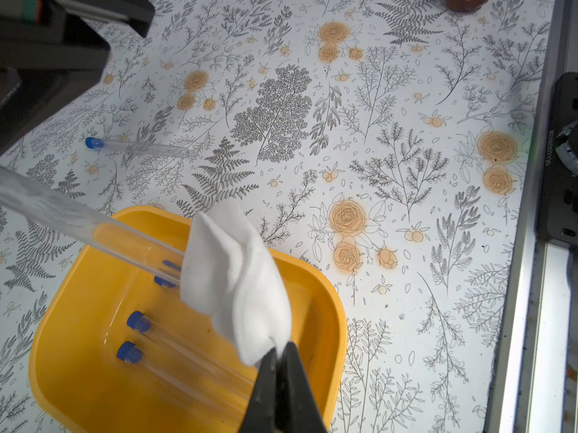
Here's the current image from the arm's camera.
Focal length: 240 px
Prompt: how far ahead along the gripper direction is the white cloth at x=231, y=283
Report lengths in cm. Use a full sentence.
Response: Looking down the gripper's axis, the fingertips are behind the white cloth by 1.0 cm.

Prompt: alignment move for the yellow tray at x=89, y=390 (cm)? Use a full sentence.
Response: Aiming the tool tip at the yellow tray without moving forward requires 16.1 cm to the left and 13.1 cm down.

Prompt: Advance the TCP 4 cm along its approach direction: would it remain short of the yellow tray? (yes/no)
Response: Yes

